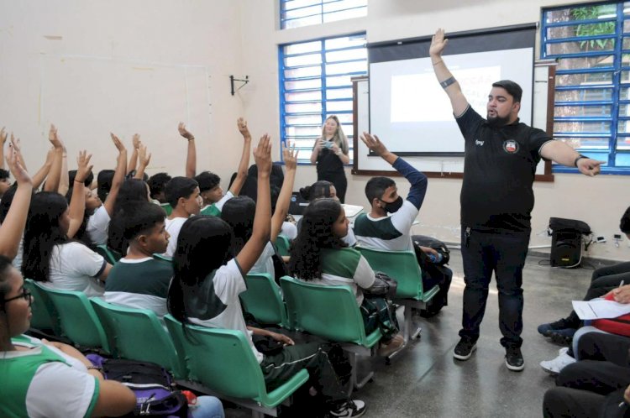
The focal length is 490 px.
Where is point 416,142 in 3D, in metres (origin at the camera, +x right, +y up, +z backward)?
(1.21, 0.80, -5.84)

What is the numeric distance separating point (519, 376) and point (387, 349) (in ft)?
2.50

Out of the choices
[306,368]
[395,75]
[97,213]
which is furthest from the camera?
[395,75]

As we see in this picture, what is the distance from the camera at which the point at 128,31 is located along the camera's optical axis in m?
5.71

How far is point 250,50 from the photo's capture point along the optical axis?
7094 millimetres

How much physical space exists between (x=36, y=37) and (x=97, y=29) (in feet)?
2.23

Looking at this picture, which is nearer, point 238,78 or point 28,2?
point 28,2

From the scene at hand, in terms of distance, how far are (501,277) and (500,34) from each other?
3.47 meters

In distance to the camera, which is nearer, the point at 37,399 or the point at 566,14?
the point at 37,399

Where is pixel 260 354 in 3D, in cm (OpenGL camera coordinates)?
(-21, -56, -188)

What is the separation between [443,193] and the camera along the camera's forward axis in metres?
5.75

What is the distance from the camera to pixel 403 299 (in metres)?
2.84

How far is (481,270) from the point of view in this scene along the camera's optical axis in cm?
273

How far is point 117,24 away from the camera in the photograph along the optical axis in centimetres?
559

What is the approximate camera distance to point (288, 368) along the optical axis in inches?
74.0

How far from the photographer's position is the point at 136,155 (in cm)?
420

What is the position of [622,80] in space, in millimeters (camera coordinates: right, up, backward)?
(2984, 1242, -4730)

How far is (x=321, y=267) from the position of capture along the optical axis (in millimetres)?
2283

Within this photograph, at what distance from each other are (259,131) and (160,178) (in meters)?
3.53

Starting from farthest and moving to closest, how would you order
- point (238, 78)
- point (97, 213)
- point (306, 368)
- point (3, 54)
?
point (238, 78) > point (3, 54) > point (97, 213) > point (306, 368)

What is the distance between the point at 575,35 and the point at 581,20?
145 millimetres

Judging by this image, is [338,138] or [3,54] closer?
[3,54]

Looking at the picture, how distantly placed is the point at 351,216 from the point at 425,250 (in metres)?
0.93
